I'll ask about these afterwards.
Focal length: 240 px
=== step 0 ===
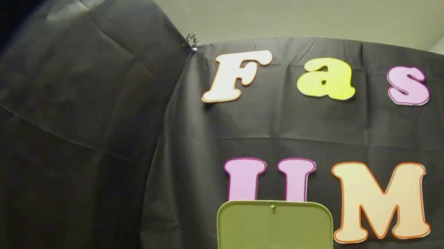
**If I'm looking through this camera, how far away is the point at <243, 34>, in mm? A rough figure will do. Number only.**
2416

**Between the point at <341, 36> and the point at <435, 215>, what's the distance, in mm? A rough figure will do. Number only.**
2275

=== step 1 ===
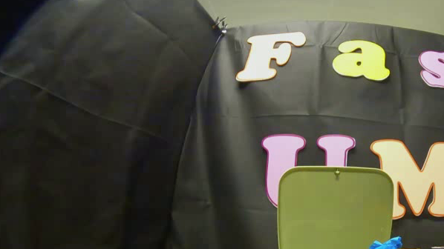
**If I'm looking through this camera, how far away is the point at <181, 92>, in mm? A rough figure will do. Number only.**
906

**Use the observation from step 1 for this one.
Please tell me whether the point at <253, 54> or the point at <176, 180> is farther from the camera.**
point at <253, 54>

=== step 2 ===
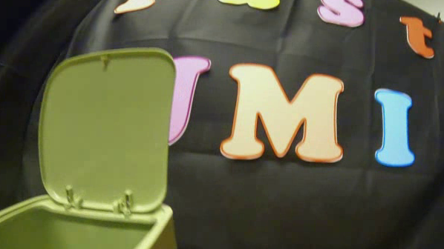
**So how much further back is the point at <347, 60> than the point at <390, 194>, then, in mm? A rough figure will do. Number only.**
125

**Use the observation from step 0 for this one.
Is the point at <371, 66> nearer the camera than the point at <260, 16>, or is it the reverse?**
point at <371, 66>

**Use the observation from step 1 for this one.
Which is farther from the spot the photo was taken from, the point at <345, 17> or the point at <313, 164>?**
point at <345, 17>

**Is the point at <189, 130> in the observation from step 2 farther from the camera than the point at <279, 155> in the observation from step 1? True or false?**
false

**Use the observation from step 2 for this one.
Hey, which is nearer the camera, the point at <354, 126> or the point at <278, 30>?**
point at <354, 126>

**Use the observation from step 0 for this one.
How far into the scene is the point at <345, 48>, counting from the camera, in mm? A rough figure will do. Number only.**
942

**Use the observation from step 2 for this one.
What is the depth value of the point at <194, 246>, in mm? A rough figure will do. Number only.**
567

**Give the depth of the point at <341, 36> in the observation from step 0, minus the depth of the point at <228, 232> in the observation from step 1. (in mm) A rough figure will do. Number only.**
1407

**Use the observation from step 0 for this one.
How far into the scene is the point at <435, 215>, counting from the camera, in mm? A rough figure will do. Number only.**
456

